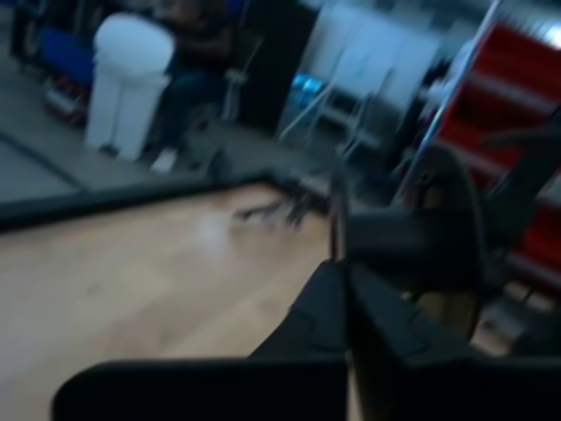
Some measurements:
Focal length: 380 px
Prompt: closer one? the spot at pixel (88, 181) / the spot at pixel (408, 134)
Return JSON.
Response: {"answer": "spot at pixel (88, 181)"}

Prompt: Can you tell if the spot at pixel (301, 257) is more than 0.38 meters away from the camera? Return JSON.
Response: {"answer": true}

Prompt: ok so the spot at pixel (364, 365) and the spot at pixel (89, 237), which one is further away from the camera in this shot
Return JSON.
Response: {"answer": "spot at pixel (89, 237)"}

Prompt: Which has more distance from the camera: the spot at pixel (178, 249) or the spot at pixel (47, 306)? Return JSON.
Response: {"answer": "spot at pixel (178, 249)"}

